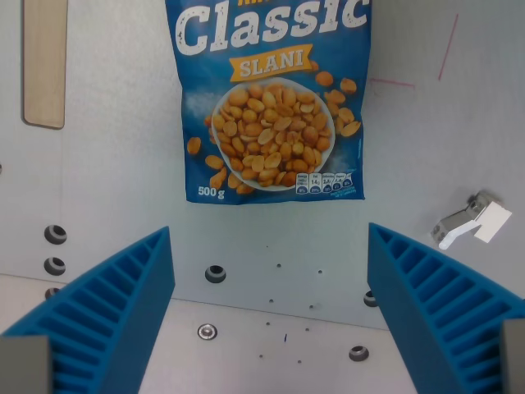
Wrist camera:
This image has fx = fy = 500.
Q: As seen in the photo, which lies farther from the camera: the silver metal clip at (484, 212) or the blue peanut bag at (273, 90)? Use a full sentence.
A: Checking the silver metal clip at (484, 212) against the blue peanut bag at (273, 90), the farther from the camera turns out to be the silver metal clip.
